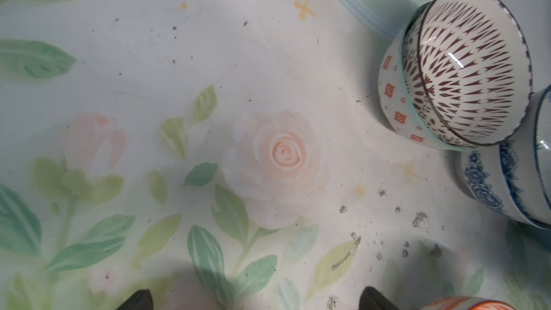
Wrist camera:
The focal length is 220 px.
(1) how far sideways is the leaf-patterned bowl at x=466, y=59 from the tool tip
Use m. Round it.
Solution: Right by 0.19 m.
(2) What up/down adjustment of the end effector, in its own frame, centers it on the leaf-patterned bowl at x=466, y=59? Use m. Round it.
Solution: Up by 0.08 m.
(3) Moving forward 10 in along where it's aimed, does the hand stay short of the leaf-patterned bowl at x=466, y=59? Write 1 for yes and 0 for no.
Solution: 0
